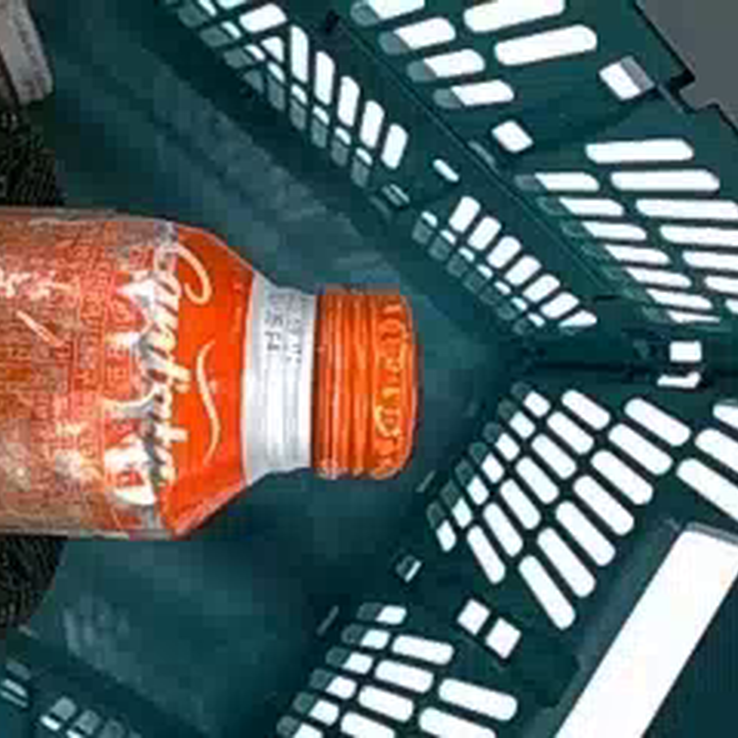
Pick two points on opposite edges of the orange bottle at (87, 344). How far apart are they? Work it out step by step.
Physical size ≈ 6.4 cm
Endpoints: (87, 213), (87, 533)
Size in pixels = 533 − 213 = 320 px
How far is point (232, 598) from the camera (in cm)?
35.5
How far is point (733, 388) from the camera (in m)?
0.250
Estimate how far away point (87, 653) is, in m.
0.335
